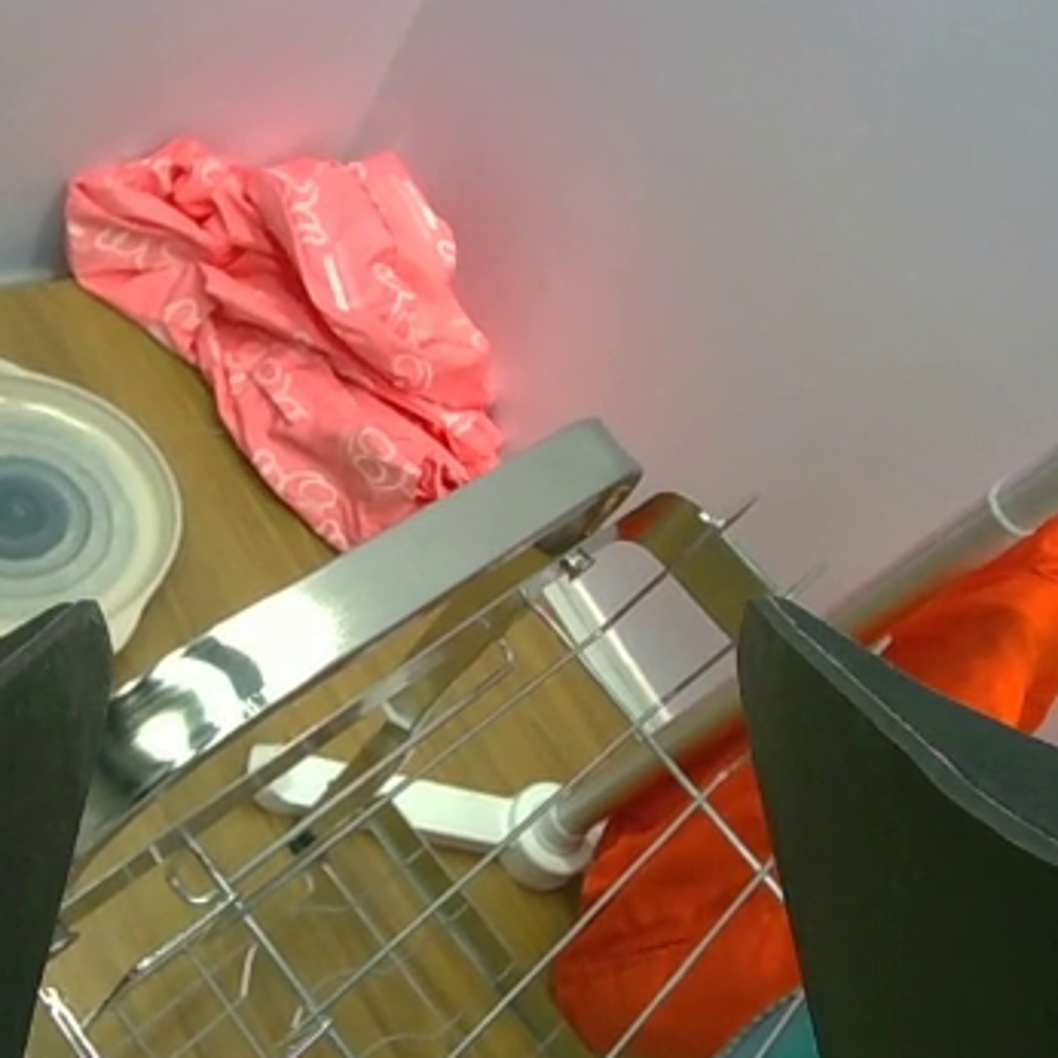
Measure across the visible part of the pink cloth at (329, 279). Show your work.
Actual span ~ 19.0 cm
Edge pixels: (216, 386), (421, 194)
Apparent span = sqrt((421 - 216)**2 + (386 - 194)**2) = 281 px
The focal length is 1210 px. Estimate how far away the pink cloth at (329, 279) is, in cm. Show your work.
Depth = focal length * actual span / apparent span = 1210 * 19.0 / 281 = 81.8 cm
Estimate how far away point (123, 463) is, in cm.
74.7
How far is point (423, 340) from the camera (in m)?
0.789
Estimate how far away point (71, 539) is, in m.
0.699
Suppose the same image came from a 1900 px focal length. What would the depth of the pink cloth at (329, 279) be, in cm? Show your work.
Depth = focal length * actual span / apparent span = 1900 * 19.0 / 281 = 128.5 cm
